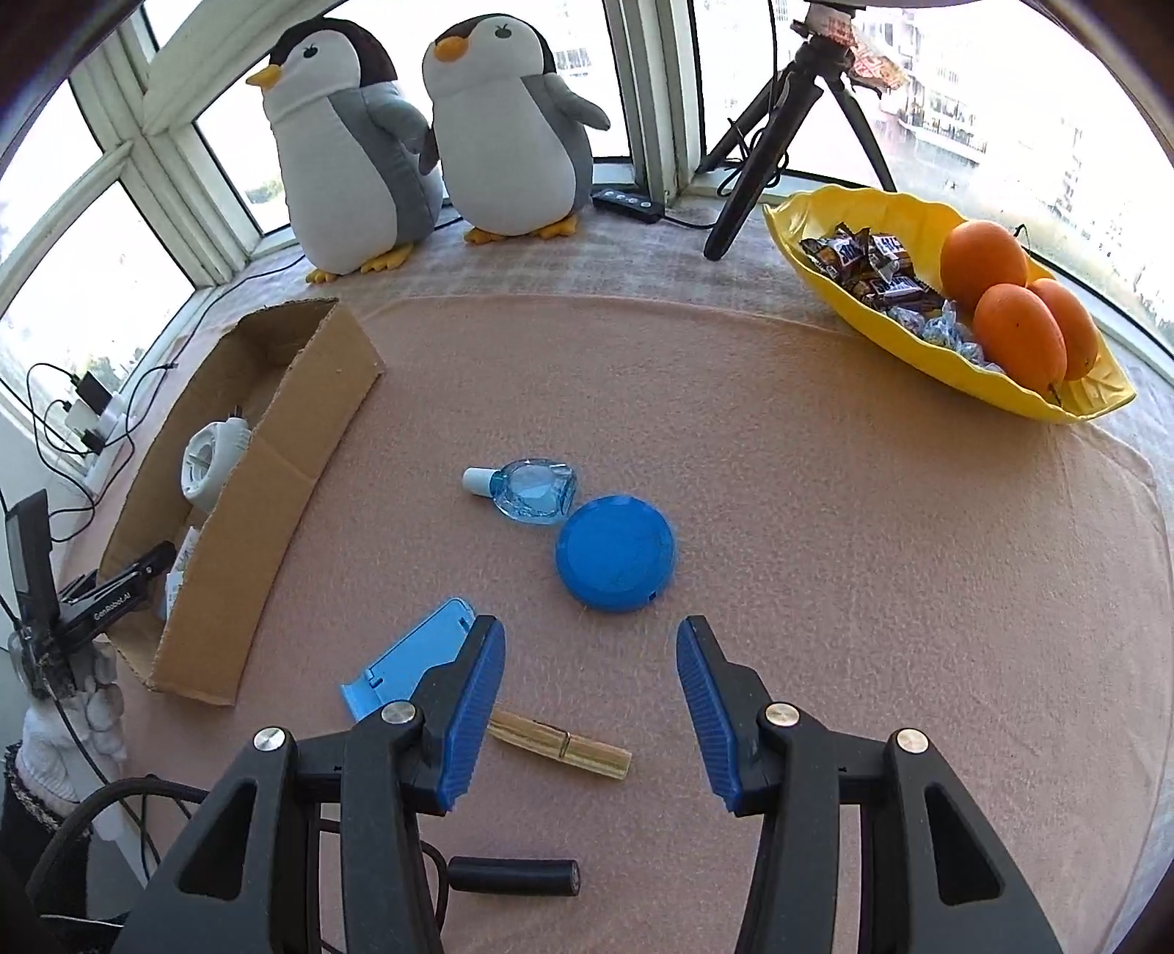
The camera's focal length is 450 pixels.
To grasp the blue round case, what opening width is needed? No need to be exact. Answer: 5cm
Is there a small bottle in view? Answer: yes
Find a wooden clothespin. Give the pixel, then the depth in centimetres. Answer: column 560, row 748, 15cm
